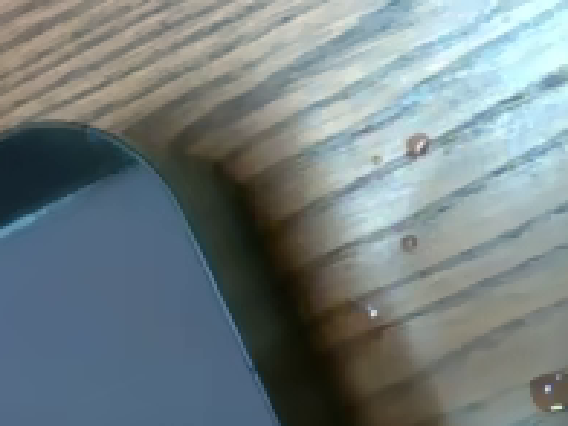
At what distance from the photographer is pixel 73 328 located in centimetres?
21.8

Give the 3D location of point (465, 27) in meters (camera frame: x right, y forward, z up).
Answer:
(0.035, 0.183, 0.035)

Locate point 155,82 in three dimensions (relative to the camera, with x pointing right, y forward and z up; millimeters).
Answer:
(-26, 208, 27)

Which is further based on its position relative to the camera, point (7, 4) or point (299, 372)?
point (7, 4)

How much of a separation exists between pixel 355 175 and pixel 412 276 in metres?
0.02

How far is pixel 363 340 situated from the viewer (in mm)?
197

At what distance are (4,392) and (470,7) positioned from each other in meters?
0.14

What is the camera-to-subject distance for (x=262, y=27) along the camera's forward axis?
0.20 meters

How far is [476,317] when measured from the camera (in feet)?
0.61

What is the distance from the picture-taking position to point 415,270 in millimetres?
191

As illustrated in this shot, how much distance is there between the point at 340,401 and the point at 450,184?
5.3 centimetres

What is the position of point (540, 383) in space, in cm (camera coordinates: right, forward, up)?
(5.2, 18.4, -3.5)

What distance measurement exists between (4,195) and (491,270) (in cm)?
10.1

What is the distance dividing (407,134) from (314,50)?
25 mm

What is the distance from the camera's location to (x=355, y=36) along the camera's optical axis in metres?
0.19

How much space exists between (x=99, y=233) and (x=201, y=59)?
0.04 m

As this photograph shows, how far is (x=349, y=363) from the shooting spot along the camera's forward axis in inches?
7.83

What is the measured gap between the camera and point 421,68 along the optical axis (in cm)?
18.7

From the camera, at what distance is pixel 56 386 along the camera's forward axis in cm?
22.1
